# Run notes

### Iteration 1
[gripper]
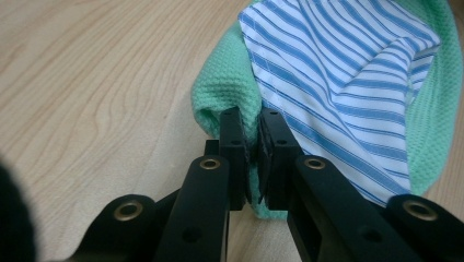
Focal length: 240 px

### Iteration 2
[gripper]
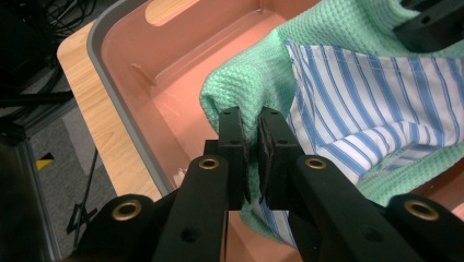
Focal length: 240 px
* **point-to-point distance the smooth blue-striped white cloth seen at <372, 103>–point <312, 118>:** 0.04m
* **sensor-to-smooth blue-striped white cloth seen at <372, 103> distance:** 0.13m
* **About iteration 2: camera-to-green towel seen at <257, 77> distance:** 0.10m
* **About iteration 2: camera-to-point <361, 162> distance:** 0.11m
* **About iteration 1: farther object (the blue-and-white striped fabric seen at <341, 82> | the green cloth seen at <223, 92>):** the blue-and-white striped fabric
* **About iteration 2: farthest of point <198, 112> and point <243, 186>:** point <198, 112>
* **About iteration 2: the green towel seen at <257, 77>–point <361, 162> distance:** 0.06m
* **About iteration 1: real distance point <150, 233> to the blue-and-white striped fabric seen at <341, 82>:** 0.13m
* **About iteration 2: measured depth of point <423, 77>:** 0.12m
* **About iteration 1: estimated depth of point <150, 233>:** 0.06m
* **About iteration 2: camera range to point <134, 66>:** 0.24m
